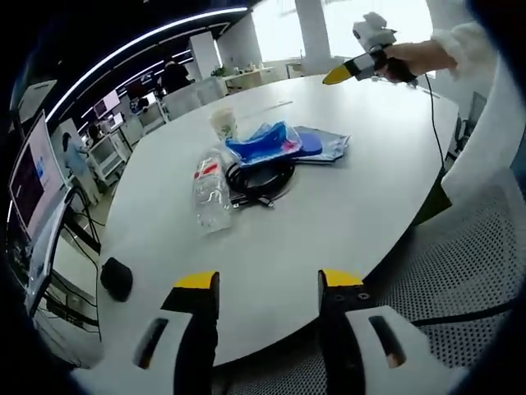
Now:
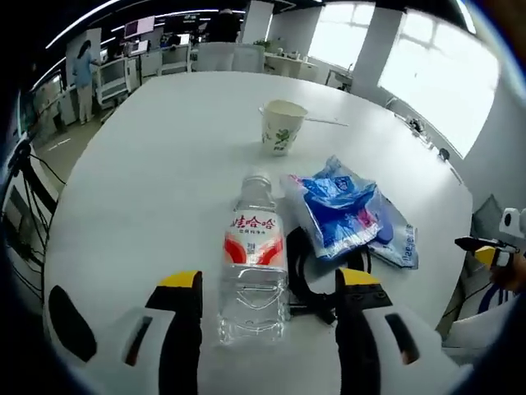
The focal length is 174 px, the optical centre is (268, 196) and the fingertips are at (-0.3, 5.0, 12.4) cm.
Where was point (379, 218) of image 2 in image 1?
[300, 140]
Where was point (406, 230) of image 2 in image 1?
[338, 140]
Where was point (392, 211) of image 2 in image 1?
[320, 134]
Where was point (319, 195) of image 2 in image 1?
[235, 141]
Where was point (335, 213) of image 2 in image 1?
[254, 146]
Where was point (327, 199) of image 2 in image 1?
[242, 141]
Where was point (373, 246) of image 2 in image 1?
[298, 157]
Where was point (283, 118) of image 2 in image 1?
[220, 118]
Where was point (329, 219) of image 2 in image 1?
[252, 151]
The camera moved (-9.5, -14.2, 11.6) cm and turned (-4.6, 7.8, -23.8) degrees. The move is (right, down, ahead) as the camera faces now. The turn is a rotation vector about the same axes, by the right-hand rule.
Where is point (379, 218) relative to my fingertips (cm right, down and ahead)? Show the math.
Same point in image 1: (300, 140)
Lens distortion: too large to triangulate
Estimated depth ≈ 20.7 cm
Right of the camera ≈ 15.5 cm
Down from the camera ≈ 3.1 cm
From the fingertips = (right, down, depth) - fingertips = (15.5, 3.1, 20.7) - (-0.3, 5.0, 12.4) = (15.8, -1.9, 8.3) cm
Would closing now pinch that exact spot? no
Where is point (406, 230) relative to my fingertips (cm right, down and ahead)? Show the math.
Same point in image 1: (338, 140)
Lens distortion: too large to triangulate
Estimated depth ≈ 22.3 cm
Right of the camera ≈ 23.5 cm
Down from the camera ≈ 5.9 cm
From the fingertips = (right, down, depth) - fingertips = (23.5, 5.9, 22.3) - (-0.3, 5.0, 12.4) = (23.8, 0.9, 9.9) cm
Would closing now pinch that exact spot? no
